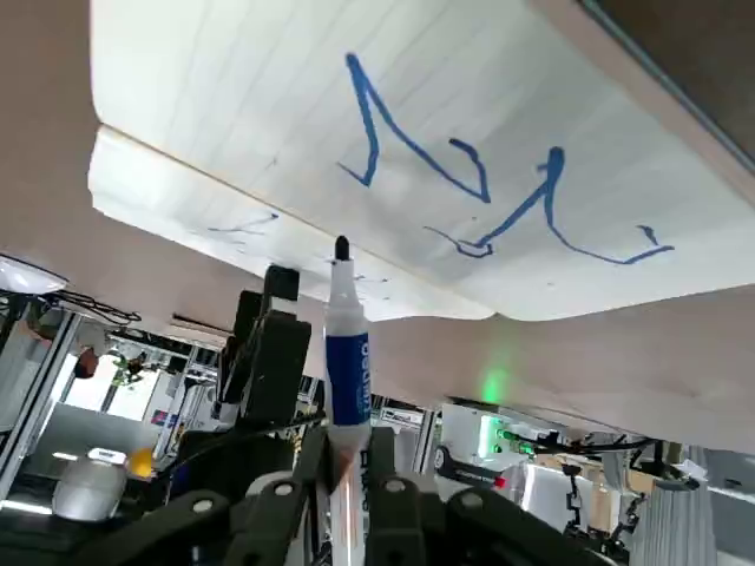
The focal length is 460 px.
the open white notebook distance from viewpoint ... 14 cm
